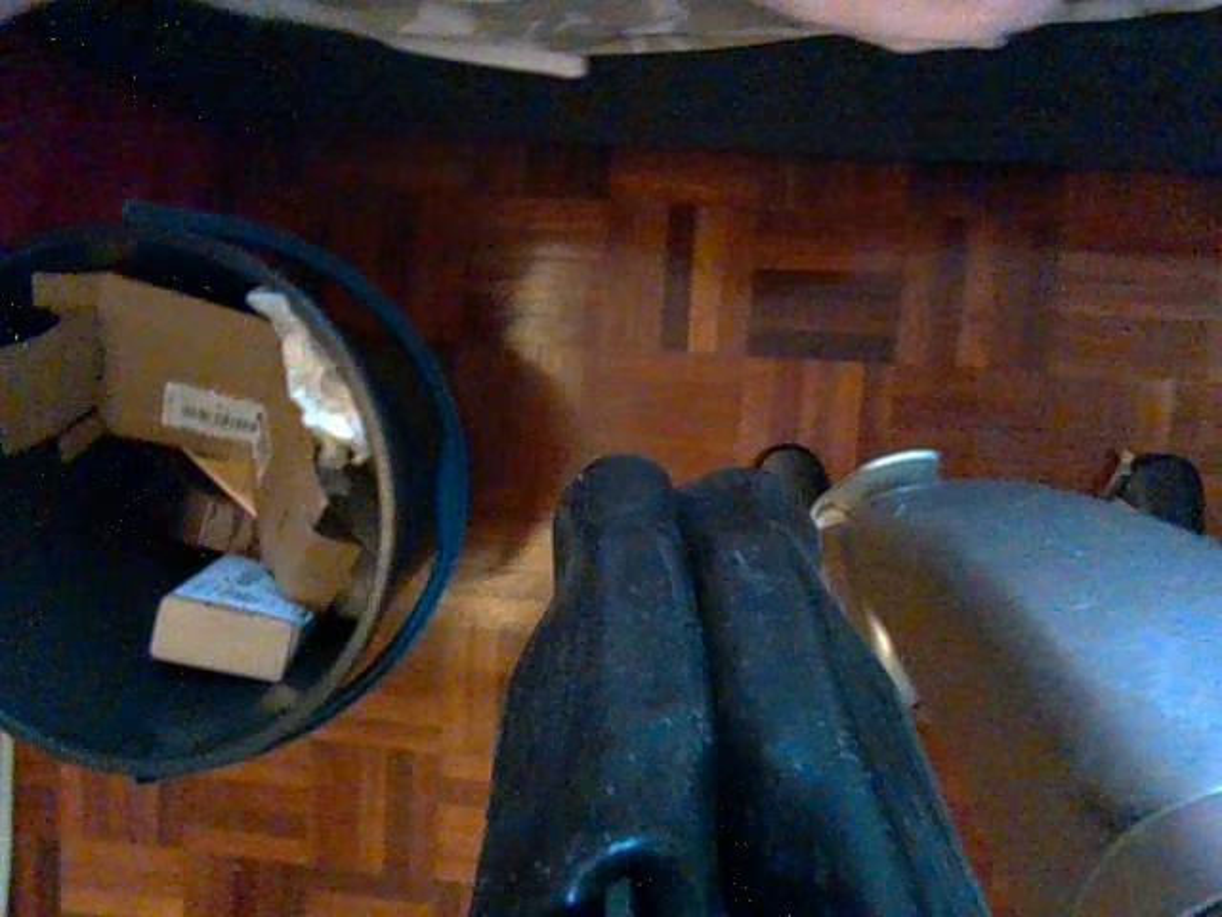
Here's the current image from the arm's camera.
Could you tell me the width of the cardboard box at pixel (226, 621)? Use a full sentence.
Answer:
The breadth of the cardboard box at pixel (226, 621) is about 9 centimetres.
